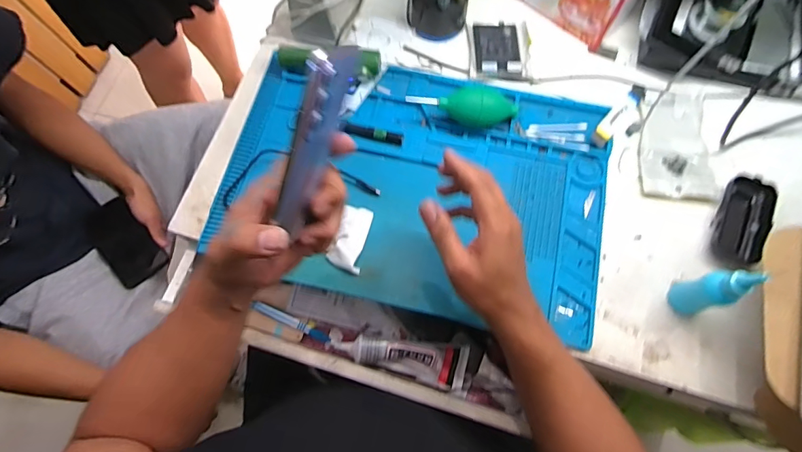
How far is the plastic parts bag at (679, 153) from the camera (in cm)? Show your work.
Opposite edges: (678, 92), (678, 199)
True span ≈ 13.8 cm
Span in the image = 199 - 92 = 107 px
Focal length ≈ 420 px
Distance from the camera = focal length × true span / span in the image = 420 × 13.8 / 107 = 54.2 cm
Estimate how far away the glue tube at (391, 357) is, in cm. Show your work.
Opposite edges: (327, 345), (468, 359)
True span ≈ 18.2 cm
Span in the image = √((468 - 327)² + (359 - 345)²) = 142 px
Distance from the camera = focal length × true span / span in the image = 420 × 18.2 / 142 = 53.8 cm
